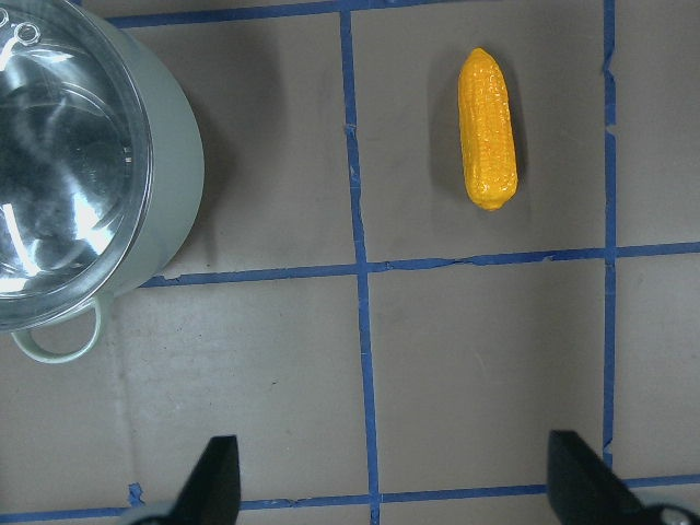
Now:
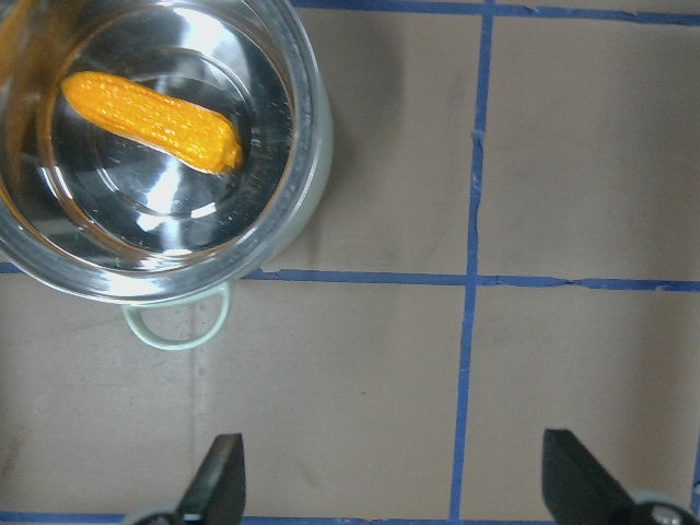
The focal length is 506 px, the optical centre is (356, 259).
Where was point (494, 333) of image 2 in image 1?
[390, 315]
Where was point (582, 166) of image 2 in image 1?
[456, 148]
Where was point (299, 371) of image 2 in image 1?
[210, 367]
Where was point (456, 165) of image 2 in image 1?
[333, 160]
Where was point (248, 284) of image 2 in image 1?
[152, 291]
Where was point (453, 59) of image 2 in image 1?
[317, 59]
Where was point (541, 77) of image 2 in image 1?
[406, 65]
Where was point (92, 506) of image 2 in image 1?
[42, 505]
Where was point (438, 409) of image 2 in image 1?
[345, 392]
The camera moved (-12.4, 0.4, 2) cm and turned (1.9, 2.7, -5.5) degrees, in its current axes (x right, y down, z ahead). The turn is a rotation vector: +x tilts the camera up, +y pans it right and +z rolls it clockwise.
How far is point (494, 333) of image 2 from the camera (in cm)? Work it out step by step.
Match in image 1: (390, 315)
Lens distortion: small
Without the rotation = (390, 315) rotated by (-1.9, -2.7, 5.5) degrees = (360, 334)
Shift in x = 360 − 494 = -134 px
Pixels from centre = 360 − 356 = 4 px
Depth = (focal length × move right − pixels from centre × move ahead) ÷ shift = (506 × (-12.4) − 4 × 2) ÷ (-134) = (-6274.4 − 8) ÷ (-134) = -6282.4 ÷ (-134) = 46.9 cm
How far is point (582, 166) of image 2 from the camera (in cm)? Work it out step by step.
Match in image 1: (456, 148)
Lens distortion: small
Without the rotation = (456, 148) rotated by (-1.9, -2.7, 5.5) degrees = (440, 175)
Shift in x = 440 − 582 = -142 px
Pixels from centre = 440 − 356 = 84 px
Depth = (focal length × move right − pixels from centre × move ahead) ÷ shift = (506 × (-12.4) − 84 × 2) ÷ (-142) = (-6274.4 − 168) ÷ (-142) = -6442.4 ÷ (-142) = 45.4 cm
